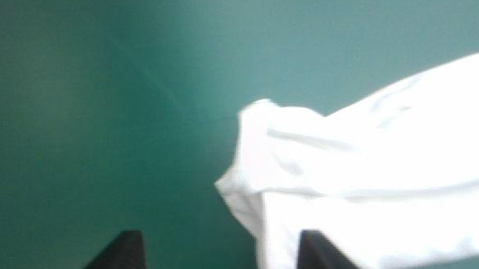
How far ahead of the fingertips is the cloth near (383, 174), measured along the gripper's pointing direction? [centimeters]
Depth-wise, along the approach, the cloth near (383, 174) lies in front of the fingers by 12.9 cm.
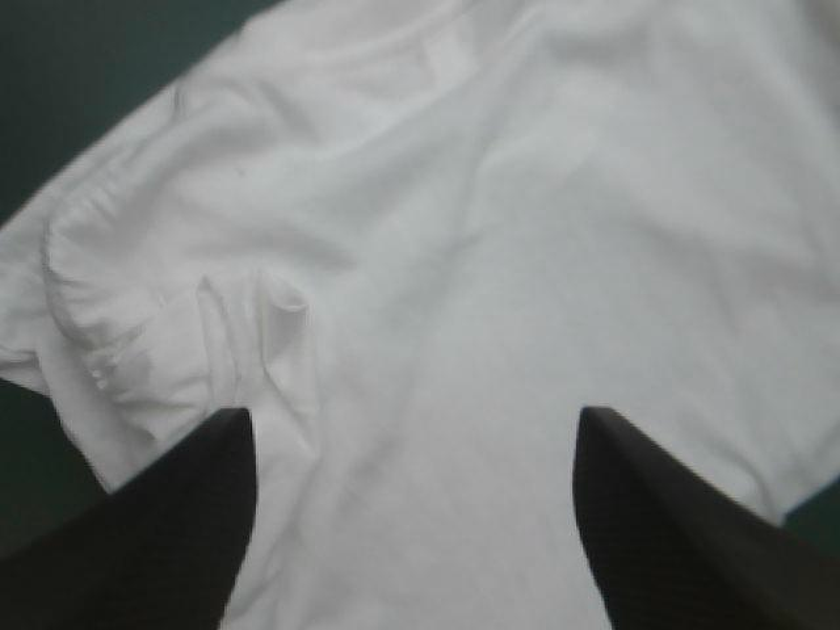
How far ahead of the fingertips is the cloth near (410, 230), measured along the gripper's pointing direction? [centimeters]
Depth-wise, along the approach, the cloth near (410, 230) lies in front of the fingers by 14.5 cm.
